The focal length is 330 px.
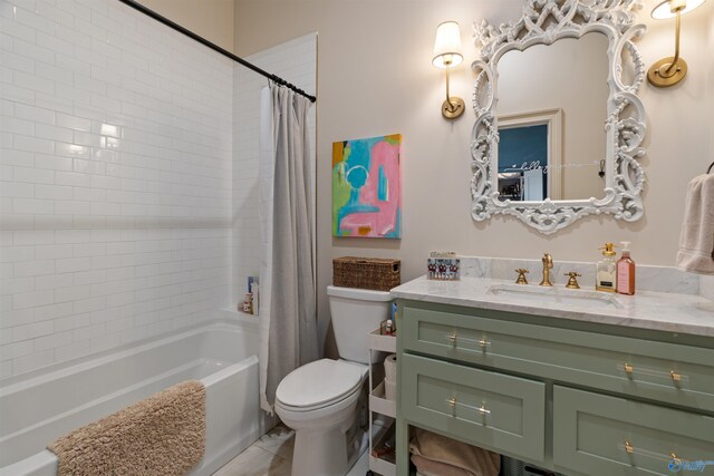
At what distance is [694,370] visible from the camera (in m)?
0.91

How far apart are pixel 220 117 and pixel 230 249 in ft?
3.37

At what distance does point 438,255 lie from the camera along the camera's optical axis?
168cm

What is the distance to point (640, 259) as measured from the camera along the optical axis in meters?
1.40

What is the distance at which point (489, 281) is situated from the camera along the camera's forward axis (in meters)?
1.59

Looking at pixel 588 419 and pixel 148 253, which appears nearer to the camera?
pixel 588 419

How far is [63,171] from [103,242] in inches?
16.4

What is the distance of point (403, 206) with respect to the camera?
6.27ft

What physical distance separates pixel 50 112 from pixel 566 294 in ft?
8.41

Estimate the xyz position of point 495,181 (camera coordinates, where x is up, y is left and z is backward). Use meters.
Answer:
(0.29, -0.70, -1.66)

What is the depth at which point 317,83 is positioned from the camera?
2.21 m

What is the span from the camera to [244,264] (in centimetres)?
258

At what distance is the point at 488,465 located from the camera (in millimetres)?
1358

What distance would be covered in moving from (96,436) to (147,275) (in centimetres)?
113

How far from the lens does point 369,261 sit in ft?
6.07

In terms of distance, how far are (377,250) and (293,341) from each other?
0.73 metres

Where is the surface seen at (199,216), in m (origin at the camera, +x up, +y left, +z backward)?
(0.15, 1.15, -2.39)

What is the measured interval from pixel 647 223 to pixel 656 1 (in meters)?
0.91

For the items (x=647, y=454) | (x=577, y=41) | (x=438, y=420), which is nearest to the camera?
(x=647, y=454)

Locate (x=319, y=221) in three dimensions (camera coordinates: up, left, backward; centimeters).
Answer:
(11, 25, -221)

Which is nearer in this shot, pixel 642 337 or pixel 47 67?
pixel 642 337

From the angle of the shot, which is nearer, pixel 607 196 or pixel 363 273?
pixel 607 196

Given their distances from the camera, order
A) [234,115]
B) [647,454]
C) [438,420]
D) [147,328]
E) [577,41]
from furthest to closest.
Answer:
[234,115] → [147,328] → [577,41] → [438,420] → [647,454]
